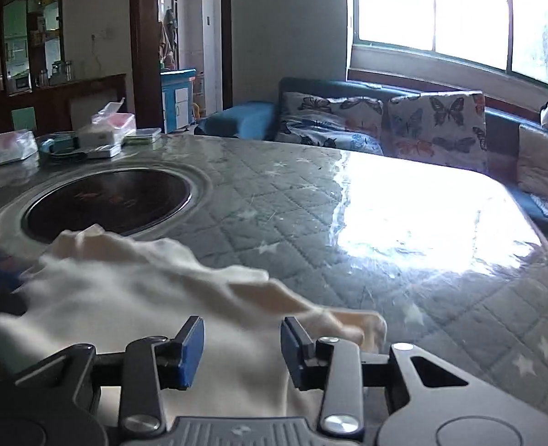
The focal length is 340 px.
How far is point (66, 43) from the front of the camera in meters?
2.37

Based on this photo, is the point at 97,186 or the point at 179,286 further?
the point at 97,186

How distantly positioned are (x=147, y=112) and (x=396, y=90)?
1927 mm

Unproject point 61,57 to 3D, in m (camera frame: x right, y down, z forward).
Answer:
(-1.951, -1.616, 2.456)

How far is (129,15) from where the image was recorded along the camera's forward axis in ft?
7.09

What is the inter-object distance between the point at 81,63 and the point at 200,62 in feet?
6.74

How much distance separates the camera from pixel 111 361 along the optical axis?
79 mm

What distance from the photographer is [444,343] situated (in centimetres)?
21.4

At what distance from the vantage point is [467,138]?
1.71m

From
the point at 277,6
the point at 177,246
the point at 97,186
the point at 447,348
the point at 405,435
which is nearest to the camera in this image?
the point at 405,435

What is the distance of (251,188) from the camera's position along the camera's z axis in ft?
1.49

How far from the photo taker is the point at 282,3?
191.4cm

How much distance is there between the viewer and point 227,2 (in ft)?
6.51

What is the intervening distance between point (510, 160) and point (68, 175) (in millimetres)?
2236

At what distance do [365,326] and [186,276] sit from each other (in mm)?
130

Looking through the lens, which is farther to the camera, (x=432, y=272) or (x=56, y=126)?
(x=56, y=126)

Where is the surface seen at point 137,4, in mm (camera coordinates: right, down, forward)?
(-1019, -1741, 2103)

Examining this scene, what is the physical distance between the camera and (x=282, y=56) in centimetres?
208.0

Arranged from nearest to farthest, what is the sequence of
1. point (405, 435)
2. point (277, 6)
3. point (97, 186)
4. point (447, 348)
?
point (405, 435), point (447, 348), point (97, 186), point (277, 6)

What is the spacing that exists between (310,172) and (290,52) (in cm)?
186.5

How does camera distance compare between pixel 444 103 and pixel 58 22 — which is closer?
pixel 444 103

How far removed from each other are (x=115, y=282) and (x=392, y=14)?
2.98 m

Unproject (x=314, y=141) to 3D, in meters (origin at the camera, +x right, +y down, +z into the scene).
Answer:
(0.218, -0.432, 1.758)
